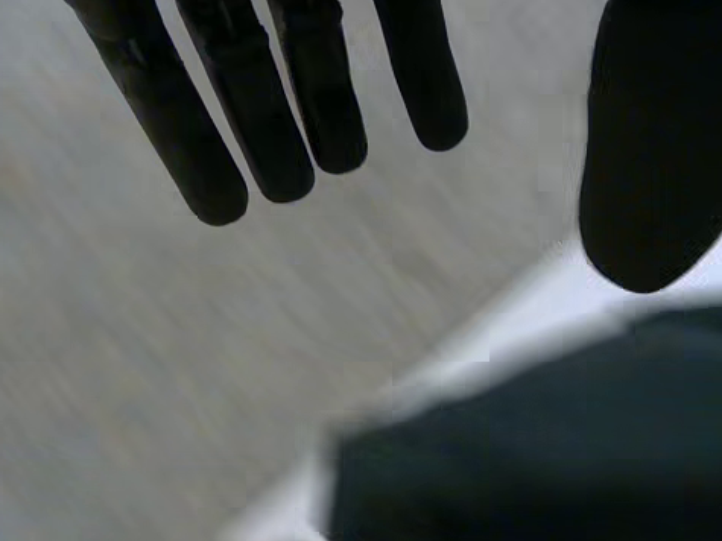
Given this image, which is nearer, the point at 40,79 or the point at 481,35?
the point at 40,79

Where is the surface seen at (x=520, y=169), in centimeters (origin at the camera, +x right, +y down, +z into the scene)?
(19.2, -12.2, 70.2)

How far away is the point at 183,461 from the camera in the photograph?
1.959 feet

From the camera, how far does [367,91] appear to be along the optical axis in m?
0.65

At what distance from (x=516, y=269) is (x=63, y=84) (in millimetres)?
513

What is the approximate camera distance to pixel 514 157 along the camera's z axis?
0.70 m

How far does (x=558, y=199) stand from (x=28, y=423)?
60.8 cm

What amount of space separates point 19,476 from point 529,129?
63.9 centimetres

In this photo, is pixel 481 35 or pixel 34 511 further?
pixel 481 35

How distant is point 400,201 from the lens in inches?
25.93

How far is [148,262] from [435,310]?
306 mm

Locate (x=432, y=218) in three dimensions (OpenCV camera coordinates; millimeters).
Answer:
(81, -60, 670)

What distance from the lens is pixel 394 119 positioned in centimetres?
65.6

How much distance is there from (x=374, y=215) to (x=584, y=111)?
12.22 inches

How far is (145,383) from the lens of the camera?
0.59 m

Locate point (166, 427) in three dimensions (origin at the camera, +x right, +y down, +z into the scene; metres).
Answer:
(-0.187, 0.151, 0.592)

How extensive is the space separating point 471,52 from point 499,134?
0.332 ft

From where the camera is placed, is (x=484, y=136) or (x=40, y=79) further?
(x=484, y=136)

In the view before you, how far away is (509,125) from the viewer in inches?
27.46

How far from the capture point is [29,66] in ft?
1.82

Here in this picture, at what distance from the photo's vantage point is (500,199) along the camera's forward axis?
2.277ft
